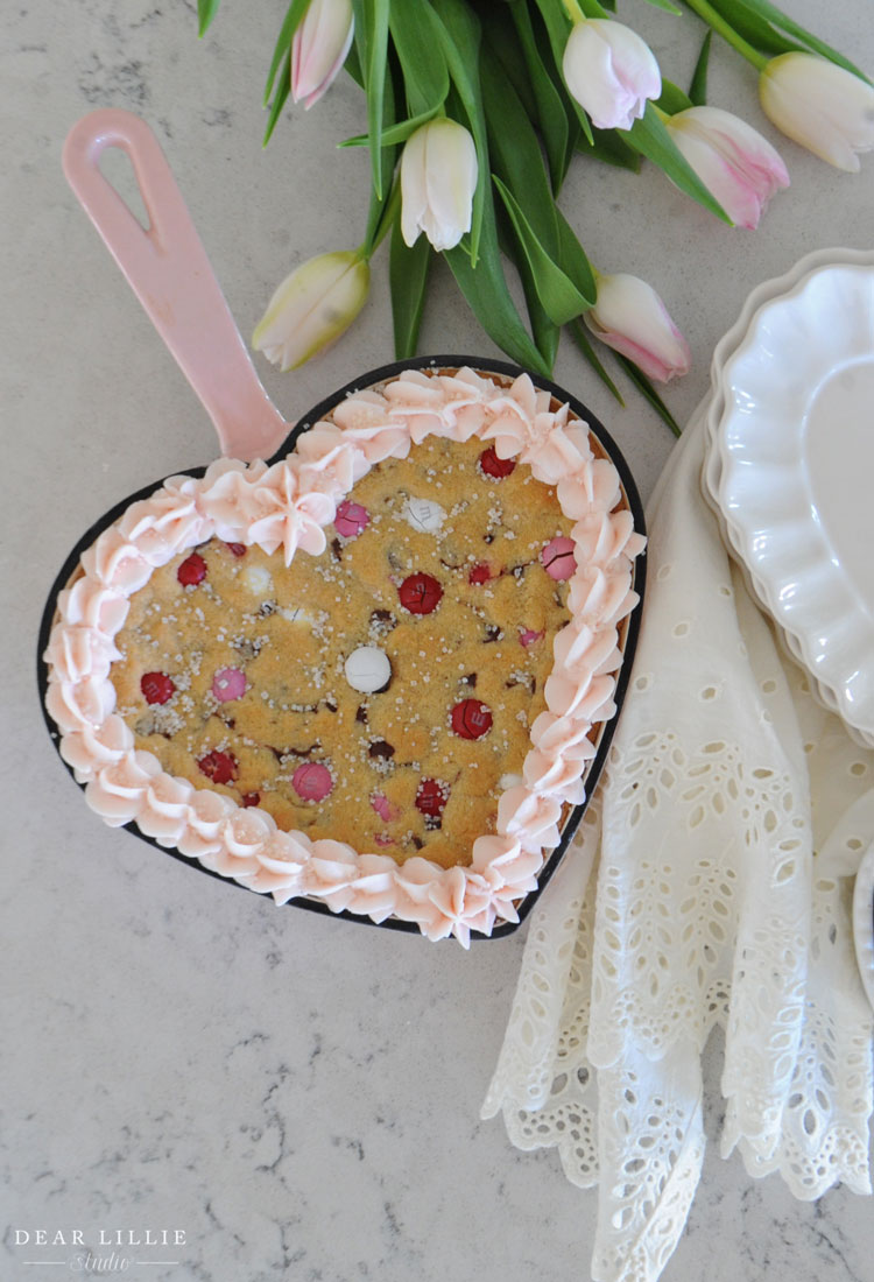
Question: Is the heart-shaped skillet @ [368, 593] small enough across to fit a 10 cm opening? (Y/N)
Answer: N

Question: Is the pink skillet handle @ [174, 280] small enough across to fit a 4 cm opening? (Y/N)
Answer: Y

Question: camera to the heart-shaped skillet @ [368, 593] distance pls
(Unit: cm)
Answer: around 52.5 cm

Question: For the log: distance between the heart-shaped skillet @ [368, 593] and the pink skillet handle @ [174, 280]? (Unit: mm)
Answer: around 121 mm

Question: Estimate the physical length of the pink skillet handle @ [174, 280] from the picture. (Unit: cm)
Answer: around 12.4 cm

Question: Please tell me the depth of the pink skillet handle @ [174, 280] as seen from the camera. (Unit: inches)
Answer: around 19.7 in

